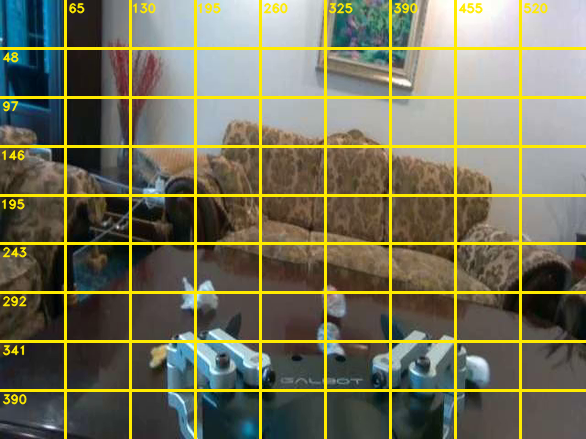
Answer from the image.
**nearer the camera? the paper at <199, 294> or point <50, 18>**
the paper at <199, 294>

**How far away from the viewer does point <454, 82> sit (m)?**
2.31 m

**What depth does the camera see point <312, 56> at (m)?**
2.33 m

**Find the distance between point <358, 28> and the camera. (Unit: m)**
2.28 m

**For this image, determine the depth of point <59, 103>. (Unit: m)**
2.07 m

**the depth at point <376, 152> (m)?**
2.18 m

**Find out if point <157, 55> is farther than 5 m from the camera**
nope

